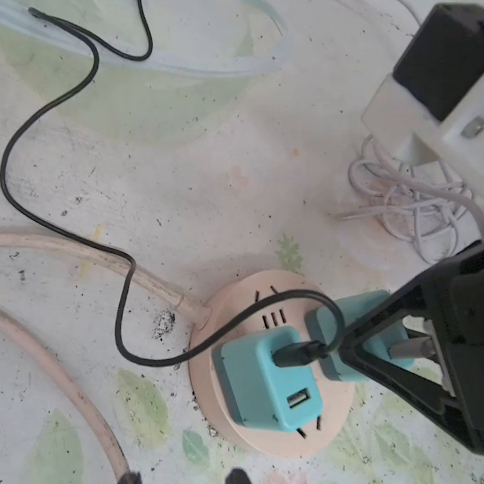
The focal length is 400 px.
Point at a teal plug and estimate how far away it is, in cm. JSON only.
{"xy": [271, 395], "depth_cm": 18.1}
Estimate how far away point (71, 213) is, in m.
0.232
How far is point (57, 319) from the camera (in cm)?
21.6
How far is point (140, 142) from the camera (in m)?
0.261
